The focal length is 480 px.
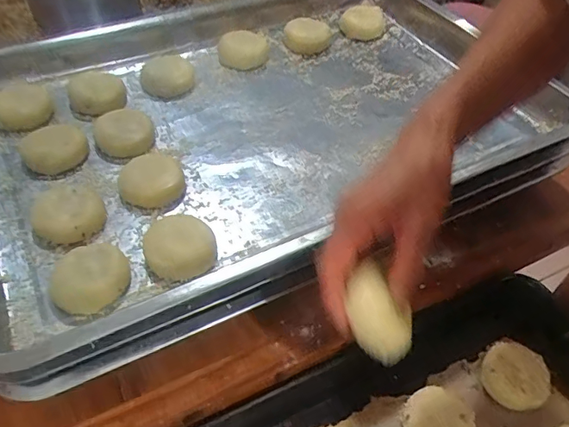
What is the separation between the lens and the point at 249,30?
66.6 cm

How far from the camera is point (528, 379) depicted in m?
0.448

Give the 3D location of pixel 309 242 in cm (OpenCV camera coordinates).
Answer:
(1.9, 2.3, 37.7)

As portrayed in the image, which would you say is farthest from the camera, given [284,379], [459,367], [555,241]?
[555,241]

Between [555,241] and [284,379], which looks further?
[555,241]

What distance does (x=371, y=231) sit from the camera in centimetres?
30.3

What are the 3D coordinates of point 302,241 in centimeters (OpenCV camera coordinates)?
(1.4, 2.1, 37.9)

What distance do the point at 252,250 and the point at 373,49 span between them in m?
0.379

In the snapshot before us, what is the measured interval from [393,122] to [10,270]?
0.401 m

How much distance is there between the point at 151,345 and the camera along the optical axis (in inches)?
14.30

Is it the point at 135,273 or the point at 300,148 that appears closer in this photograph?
the point at 135,273

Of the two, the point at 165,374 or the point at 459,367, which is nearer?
the point at 165,374

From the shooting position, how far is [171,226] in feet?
1.360

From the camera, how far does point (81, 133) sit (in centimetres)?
50.0

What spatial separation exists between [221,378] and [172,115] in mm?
301

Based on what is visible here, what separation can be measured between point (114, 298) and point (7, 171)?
195 millimetres

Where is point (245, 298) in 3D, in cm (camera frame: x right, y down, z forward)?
(-3.1, 6.7, 38.5)

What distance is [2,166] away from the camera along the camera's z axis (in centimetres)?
47.1

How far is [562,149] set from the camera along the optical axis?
1.629ft

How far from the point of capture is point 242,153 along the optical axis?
20.19 inches

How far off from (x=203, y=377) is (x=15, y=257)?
0.188 m

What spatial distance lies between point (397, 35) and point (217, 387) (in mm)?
536

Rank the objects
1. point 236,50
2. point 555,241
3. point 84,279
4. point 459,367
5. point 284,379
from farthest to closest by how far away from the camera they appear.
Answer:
point 236,50 > point 555,241 > point 459,367 > point 284,379 > point 84,279
